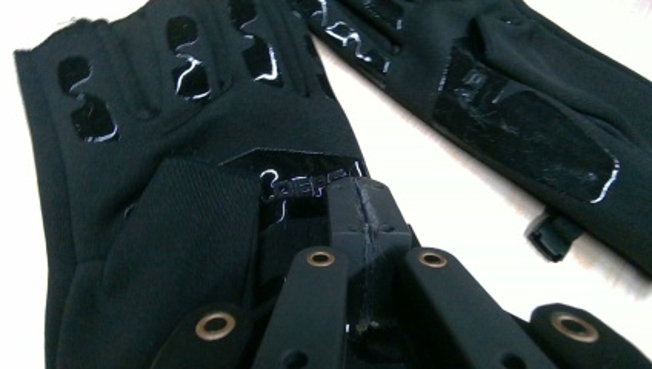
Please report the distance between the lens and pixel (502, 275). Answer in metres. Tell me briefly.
Pixel (502, 275) sits 0.12 metres from the camera.
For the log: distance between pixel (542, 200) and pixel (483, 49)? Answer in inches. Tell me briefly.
The estimated distance from pixel (483, 49) to pixel (542, 200) is 3 inches.
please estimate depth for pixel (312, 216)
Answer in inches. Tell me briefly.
The distance between the lens and pixel (312, 216) is 4 inches.
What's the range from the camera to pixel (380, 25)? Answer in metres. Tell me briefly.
From where the picture was taken, pixel (380, 25) is about 0.15 metres away.
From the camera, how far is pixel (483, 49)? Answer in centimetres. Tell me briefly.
The range from the camera to pixel (483, 49) is 15 centimetres.
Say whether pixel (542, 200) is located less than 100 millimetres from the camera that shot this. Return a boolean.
false
